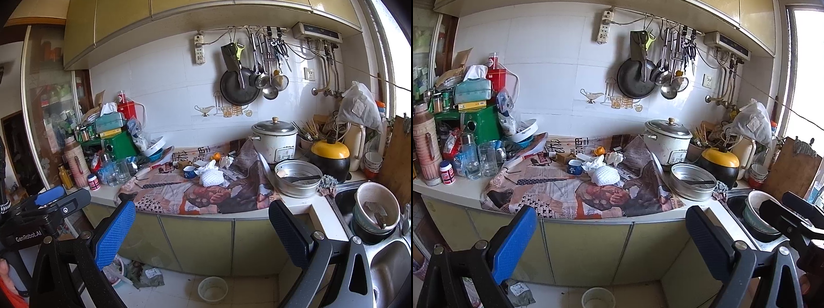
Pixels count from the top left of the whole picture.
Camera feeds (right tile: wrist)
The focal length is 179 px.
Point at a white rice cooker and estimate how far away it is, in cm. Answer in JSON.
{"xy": [665, 141], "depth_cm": 78.5}
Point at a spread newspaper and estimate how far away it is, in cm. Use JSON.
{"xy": [564, 187], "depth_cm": 64.3}
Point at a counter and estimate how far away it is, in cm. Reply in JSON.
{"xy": [465, 186], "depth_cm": 51.6}
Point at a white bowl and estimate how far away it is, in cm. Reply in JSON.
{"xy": [598, 301], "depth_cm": 78.1}
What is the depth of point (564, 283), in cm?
82.8
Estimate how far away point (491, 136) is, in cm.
72.1
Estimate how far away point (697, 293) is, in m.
0.57
